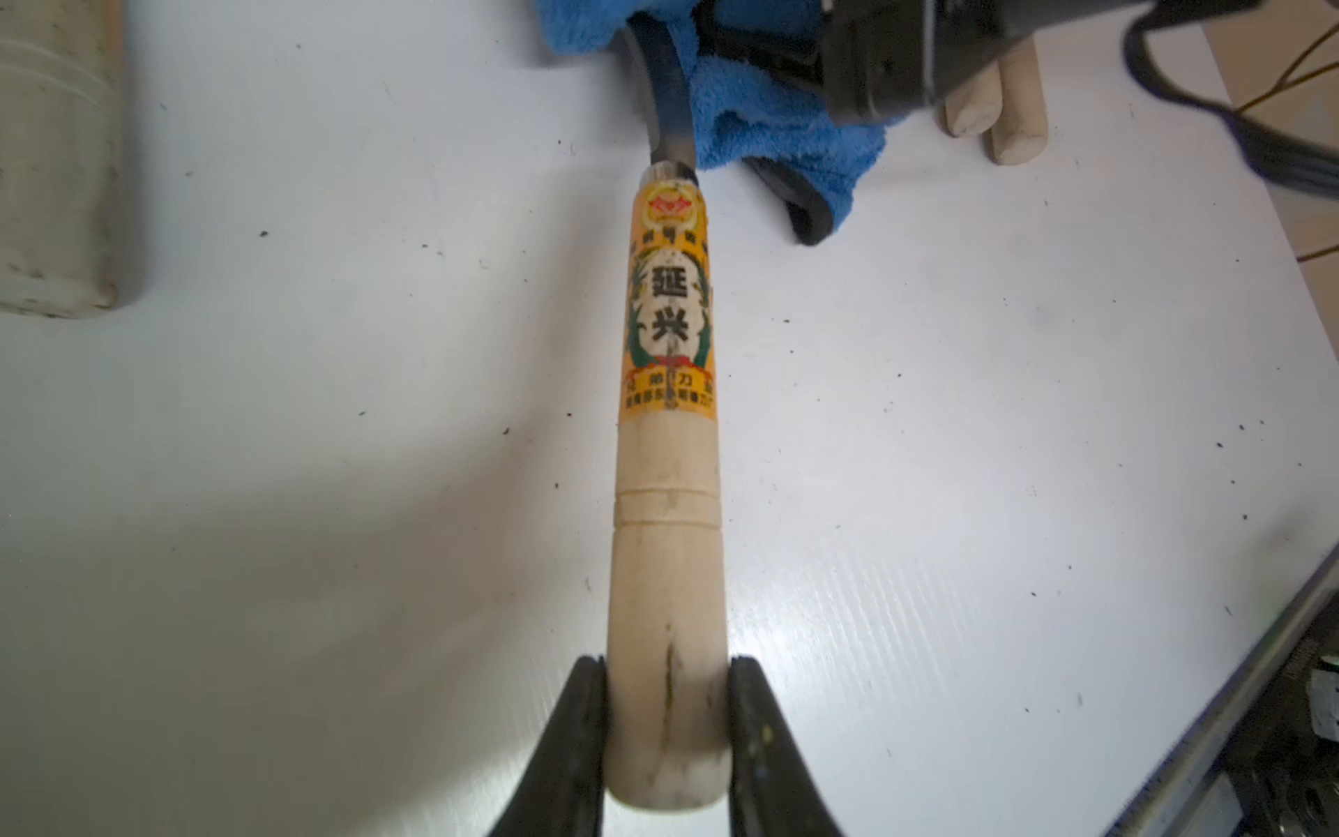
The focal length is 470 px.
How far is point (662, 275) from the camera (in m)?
0.10
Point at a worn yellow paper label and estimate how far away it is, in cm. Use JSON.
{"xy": [667, 321], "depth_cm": 9.5}
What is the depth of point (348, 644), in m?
0.12
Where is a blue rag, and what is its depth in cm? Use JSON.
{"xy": [755, 117], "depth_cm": 15.9}
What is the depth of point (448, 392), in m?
0.14
